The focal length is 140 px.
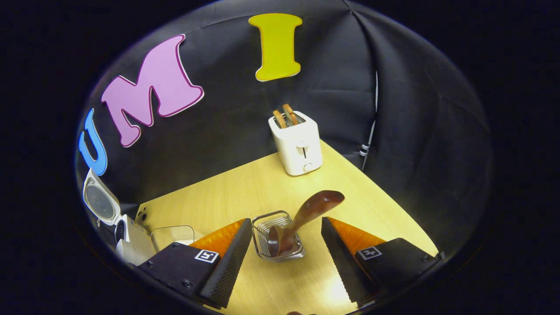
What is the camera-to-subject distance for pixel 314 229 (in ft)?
0.951

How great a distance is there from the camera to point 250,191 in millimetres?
452

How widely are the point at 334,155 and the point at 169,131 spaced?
22.79 inches

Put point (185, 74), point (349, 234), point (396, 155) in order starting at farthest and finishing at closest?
point (396, 155), point (185, 74), point (349, 234)

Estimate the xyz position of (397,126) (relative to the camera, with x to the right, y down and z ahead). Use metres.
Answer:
(0.433, -0.148, 0.377)

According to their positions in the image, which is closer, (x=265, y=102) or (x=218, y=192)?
(x=265, y=102)

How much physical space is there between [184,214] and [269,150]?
1.510 feet

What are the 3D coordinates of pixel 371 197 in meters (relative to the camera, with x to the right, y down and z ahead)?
(0.240, 0.111, 0.309)

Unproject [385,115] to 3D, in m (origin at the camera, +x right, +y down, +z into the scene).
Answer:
(0.401, -0.198, 0.406)

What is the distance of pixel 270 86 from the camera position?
0.389 meters

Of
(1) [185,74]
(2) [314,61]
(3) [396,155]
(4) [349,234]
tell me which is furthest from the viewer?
(3) [396,155]

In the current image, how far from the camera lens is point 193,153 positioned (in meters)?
0.447

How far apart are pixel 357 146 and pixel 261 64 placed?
1.823 feet

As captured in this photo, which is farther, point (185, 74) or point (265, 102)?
point (265, 102)

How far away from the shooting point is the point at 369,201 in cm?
30.4

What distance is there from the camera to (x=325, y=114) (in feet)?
1.652

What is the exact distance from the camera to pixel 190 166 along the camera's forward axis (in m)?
0.480

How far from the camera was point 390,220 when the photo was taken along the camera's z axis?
0.770 ft

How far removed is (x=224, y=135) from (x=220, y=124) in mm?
48

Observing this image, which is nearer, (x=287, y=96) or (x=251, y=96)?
(x=251, y=96)

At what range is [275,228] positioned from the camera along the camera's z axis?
0.226 metres

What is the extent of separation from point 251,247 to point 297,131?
357 mm

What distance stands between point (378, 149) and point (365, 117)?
0.553ft
